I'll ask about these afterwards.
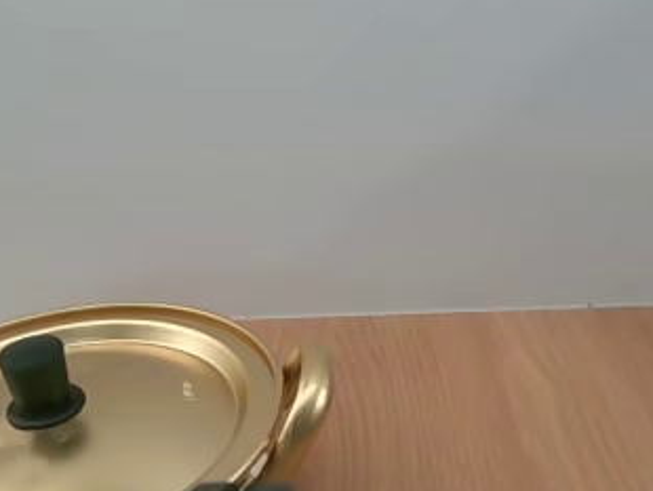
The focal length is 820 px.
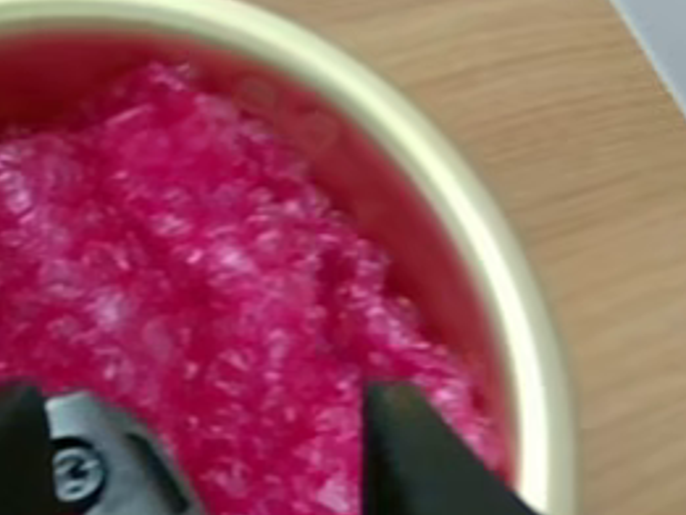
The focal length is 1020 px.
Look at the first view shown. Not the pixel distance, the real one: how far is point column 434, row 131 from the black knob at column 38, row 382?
It comes to 26.4 cm.
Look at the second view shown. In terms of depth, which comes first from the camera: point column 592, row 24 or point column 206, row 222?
point column 206, row 222
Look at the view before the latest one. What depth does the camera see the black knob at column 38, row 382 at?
The depth is 27.0 cm.
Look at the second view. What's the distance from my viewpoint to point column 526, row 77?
31.4 cm or so.
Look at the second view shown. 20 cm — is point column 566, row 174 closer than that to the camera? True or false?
false
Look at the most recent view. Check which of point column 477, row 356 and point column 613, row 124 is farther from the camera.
The farther one is point column 613, row 124.
